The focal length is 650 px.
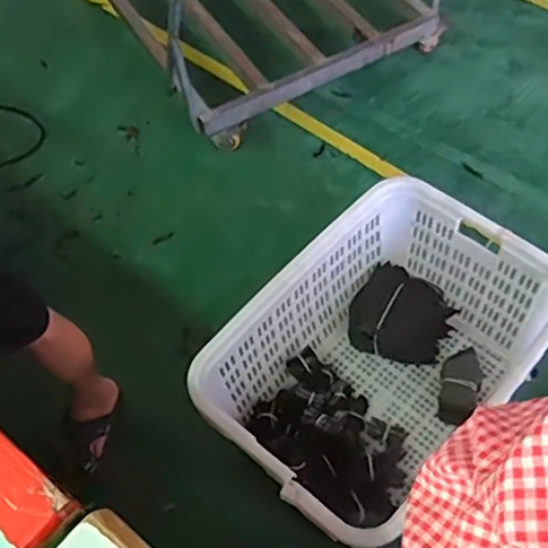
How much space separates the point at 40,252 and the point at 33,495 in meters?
1.188

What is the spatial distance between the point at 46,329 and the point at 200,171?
79.7 cm

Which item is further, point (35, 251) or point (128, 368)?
point (35, 251)

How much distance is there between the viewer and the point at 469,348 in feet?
4.718

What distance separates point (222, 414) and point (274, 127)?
102.8 cm

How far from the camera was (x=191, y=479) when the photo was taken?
1.399 metres

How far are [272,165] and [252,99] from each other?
0.608ft

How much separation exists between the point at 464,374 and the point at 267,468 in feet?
1.778

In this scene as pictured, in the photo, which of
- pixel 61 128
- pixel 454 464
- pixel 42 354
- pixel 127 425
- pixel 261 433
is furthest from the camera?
pixel 61 128

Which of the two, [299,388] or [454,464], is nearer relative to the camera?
[454,464]

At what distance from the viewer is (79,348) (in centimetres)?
125.3

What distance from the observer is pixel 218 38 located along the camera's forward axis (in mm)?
1921

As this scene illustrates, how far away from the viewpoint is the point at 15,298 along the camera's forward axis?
110.0cm

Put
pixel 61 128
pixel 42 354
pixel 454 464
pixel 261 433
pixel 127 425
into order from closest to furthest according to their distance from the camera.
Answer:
pixel 454 464
pixel 42 354
pixel 261 433
pixel 127 425
pixel 61 128

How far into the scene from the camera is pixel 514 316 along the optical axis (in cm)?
137.4

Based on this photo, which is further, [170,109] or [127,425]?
[170,109]

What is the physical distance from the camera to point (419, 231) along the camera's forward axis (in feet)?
4.594

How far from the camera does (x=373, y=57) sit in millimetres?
1859

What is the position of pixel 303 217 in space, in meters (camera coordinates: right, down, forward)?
(0.080, -0.152, 1.770)

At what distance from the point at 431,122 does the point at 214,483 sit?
1154 mm

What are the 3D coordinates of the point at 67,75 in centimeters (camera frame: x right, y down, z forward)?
(-65.8, -63.3, 212.9)

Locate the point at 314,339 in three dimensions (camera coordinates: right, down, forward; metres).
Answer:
(0.091, 0.146, 1.453)

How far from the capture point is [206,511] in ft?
4.496
